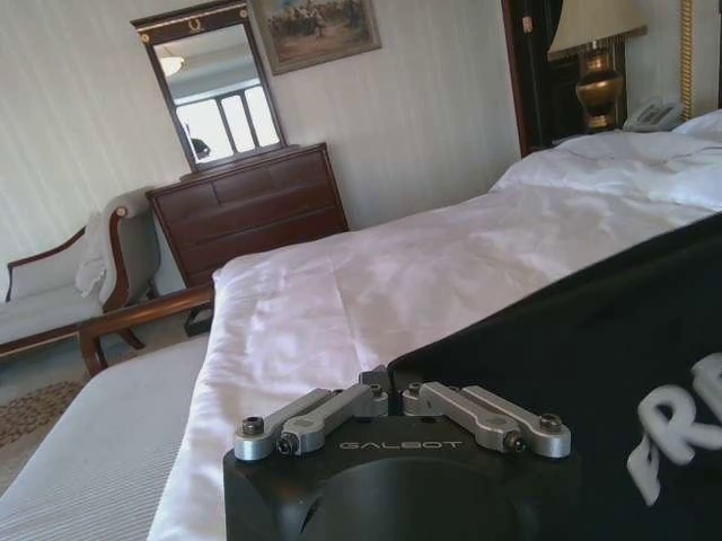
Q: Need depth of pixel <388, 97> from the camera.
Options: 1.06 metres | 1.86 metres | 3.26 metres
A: 3.26 metres
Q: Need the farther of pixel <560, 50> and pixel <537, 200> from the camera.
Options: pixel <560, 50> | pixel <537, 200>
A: pixel <560, 50>
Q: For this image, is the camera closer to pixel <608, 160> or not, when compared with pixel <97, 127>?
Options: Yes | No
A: Yes
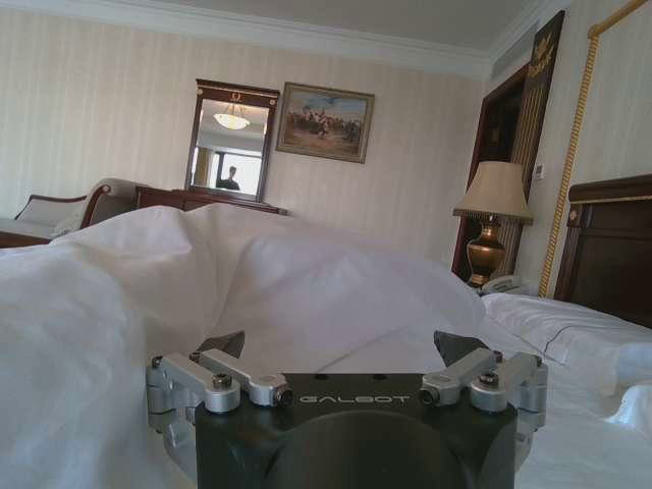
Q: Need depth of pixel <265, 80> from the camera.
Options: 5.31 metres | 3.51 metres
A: 3.51 metres
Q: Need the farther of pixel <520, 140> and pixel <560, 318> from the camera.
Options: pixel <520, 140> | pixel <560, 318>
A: pixel <520, 140>
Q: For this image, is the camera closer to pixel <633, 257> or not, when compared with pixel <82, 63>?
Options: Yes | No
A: Yes
